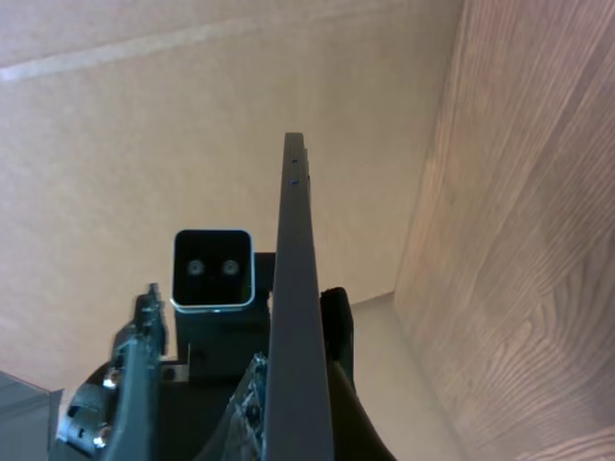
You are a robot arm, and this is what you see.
Query: What's the distance to the spot at pixel x=443, y=151 from the camera position?
Result: around 54.6cm
Query: Under 100cm from the camera, the spot at pixel x=37, y=273? True or false?
Result: true
Query: Of the spot at pixel x=447, y=167 and the spot at pixel x=600, y=301, which lies nearer to the camera?
Result: the spot at pixel x=600, y=301
